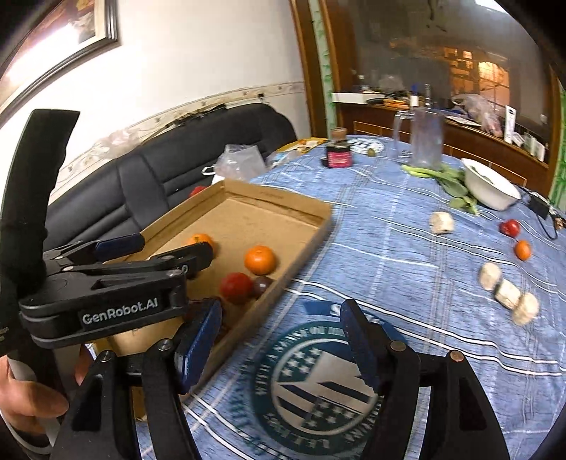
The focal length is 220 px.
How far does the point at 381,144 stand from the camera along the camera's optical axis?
530mm

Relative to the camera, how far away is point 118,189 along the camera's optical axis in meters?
0.79

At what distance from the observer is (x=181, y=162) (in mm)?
941

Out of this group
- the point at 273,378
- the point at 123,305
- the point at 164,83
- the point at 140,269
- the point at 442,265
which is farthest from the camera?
the point at 164,83

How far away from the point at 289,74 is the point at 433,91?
105.9 centimetres

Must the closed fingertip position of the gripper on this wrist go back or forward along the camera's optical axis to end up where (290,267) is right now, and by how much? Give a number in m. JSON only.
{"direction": "forward", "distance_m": 0.073}

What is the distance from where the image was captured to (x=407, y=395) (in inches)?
1.79

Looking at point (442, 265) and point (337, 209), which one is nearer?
point (442, 265)

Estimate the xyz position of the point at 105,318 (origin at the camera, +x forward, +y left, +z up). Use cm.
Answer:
(6.1, 6.8, -2.9)

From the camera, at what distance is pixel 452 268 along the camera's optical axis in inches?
7.89

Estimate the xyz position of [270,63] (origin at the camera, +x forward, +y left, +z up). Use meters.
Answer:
(1.157, 0.063, 1.287)

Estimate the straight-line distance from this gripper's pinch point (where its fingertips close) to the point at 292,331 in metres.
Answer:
0.07

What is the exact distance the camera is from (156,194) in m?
0.89

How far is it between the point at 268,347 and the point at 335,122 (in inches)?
60.01

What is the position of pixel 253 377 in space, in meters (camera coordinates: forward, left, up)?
(0.153, 0.021, -0.108)

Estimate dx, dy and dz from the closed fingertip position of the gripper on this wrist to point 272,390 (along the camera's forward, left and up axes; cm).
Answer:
(1.3, 0.6, -7.8)

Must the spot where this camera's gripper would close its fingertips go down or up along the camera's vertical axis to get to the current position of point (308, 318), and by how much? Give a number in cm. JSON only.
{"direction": "down", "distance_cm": 3.2}

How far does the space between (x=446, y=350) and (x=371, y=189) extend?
0.891ft

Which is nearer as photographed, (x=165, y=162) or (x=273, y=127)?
(x=165, y=162)

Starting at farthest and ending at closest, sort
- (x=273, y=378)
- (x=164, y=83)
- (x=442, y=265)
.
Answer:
(x=164, y=83) → (x=442, y=265) → (x=273, y=378)

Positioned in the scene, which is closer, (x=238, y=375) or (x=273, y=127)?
(x=238, y=375)

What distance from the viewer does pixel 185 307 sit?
0.281 ft

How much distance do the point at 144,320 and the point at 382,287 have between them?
0.685 feet

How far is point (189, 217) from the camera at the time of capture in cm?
32.4

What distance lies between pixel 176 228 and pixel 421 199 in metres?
0.41

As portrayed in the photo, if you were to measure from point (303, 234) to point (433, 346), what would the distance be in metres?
0.20

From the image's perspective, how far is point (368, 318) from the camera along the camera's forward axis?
0.598 feet
